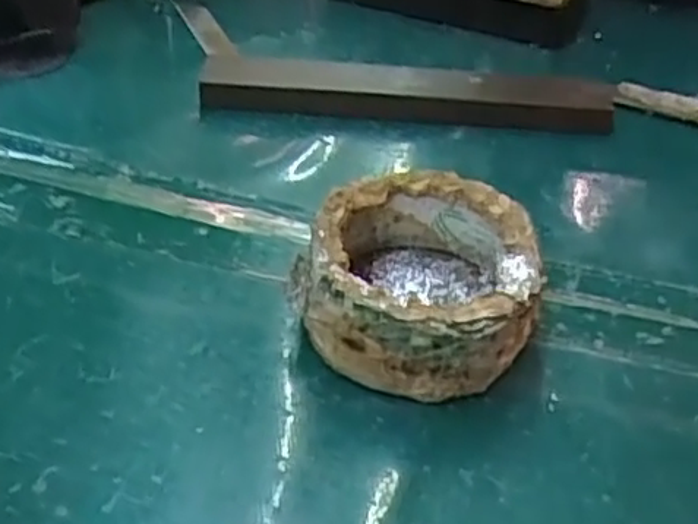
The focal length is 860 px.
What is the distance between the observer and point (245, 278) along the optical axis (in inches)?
13.53

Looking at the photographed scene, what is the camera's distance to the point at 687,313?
345 mm

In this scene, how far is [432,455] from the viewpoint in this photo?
287 mm

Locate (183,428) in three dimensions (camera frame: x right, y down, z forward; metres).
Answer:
(-0.056, 0.056, 0.291)

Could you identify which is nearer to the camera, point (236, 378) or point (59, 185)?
point (236, 378)

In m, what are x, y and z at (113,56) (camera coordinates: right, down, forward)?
(-0.130, -0.113, 0.476)

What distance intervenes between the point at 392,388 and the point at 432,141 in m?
0.17

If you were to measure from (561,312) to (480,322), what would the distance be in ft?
0.23

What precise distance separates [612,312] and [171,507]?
0.18 m

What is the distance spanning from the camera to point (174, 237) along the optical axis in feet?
1.18

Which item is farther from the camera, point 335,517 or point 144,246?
point 144,246

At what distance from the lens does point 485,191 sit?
33.0cm

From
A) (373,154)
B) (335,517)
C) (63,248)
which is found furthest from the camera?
(373,154)

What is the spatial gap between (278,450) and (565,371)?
110 millimetres

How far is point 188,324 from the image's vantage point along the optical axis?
32.6 cm

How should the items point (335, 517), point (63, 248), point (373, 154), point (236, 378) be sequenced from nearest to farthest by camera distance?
point (335, 517) → point (236, 378) → point (63, 248) → point (373, 154)

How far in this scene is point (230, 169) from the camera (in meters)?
0.40

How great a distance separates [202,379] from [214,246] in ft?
0.23

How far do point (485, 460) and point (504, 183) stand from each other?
6.36 inches

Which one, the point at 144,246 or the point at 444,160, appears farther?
the point at 444,160

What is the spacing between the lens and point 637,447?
293 mm

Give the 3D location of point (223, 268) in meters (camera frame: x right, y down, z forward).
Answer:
(-0.051, 0.003, 0.348)

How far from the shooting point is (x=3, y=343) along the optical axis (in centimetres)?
31.6
